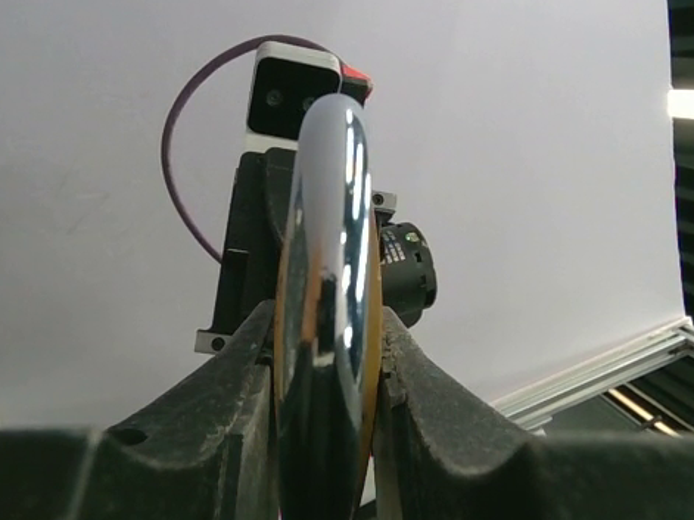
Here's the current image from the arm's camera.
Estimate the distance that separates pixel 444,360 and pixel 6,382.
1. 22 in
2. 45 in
1.
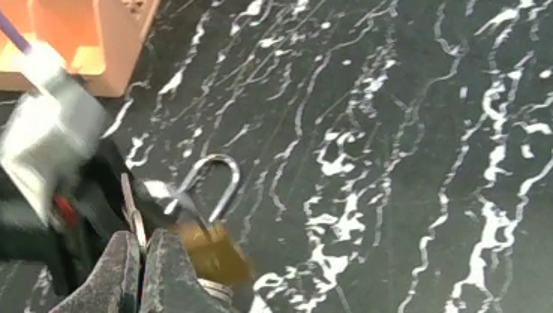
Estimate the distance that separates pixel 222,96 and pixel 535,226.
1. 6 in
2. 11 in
2.
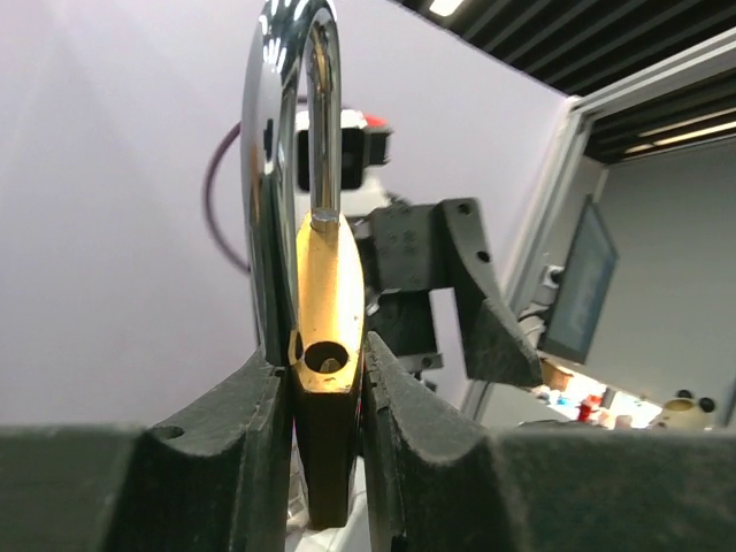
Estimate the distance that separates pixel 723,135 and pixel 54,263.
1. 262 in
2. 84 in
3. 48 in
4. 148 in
4.
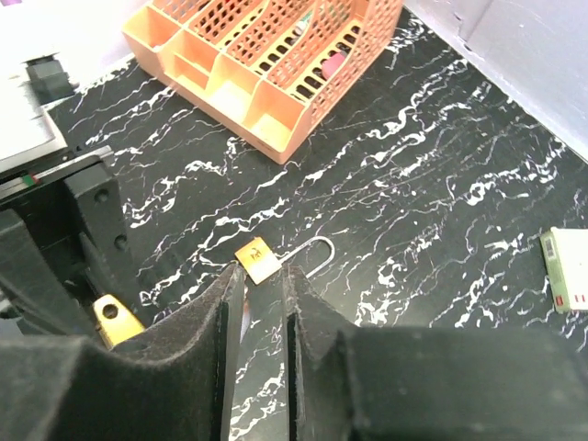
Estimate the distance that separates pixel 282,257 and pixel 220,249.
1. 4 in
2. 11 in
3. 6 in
1.
